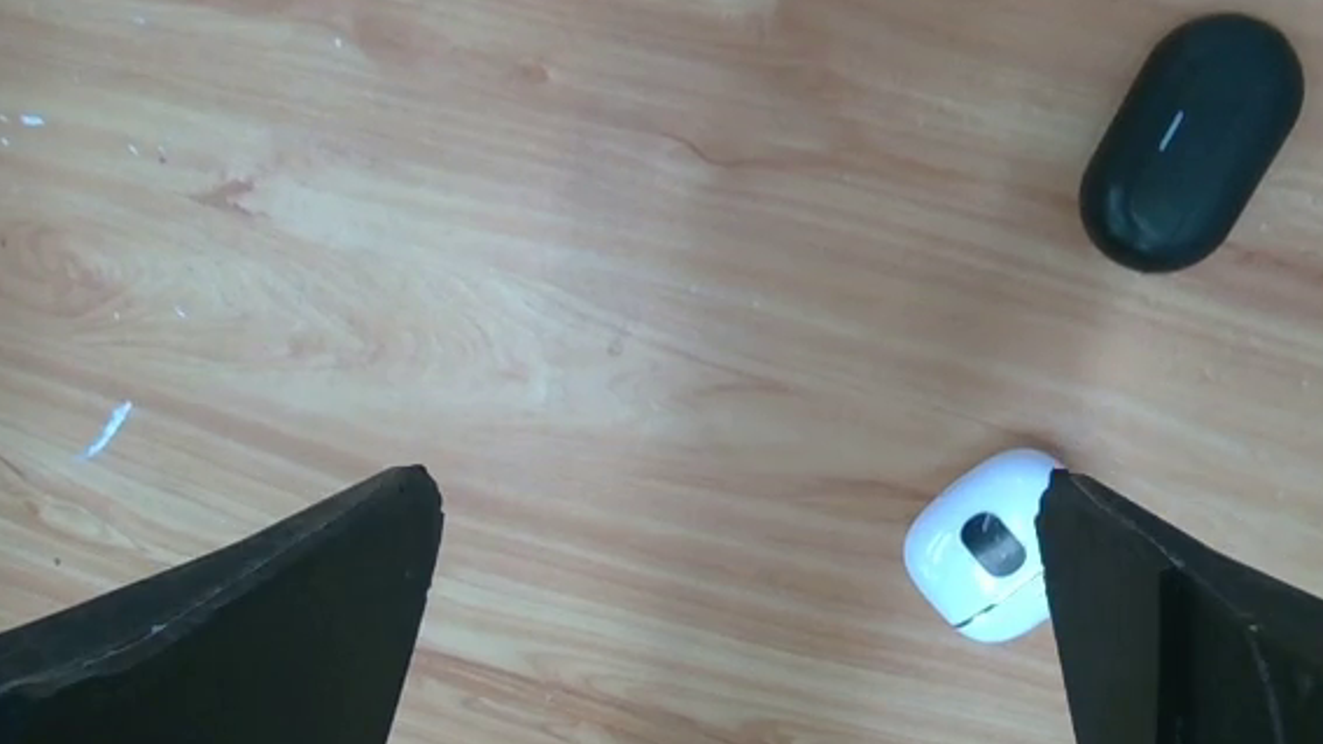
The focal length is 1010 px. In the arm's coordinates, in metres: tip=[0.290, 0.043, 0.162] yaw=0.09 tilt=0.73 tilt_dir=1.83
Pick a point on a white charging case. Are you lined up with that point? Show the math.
White charging case: pixel (969, 542)
Going straight down, the gripper lands at: (827, 353)
Offset right in the picture ≈ 0.041 m
Offset up in the picture ≈ -0.049 m
Picture right, in the arm's axes = (cos(yaw), sin(yaw)) = (cos(0.09), sin(0.09)) = (0.996, 0.090)
Picture up, in the arm's axes = (-sin(yaw), cos(yaw)) = (-0.090, 0.996)
Move = offset right · picture right + offset up · picture up = 0.041 · (0.996, 0.090) + (-0.049) · (-0.090, 0.996) = (0.045, -0.045) m
Target = tip + move = (0.290, 0.043) + (0.045, -0.045) = (0.335, -0.002) m
Length of the move = √(0.045² + (-0.045)²) = 0.064 m
Lined up (within 0.02 m)? 0.064 ≥ 0.02, so no
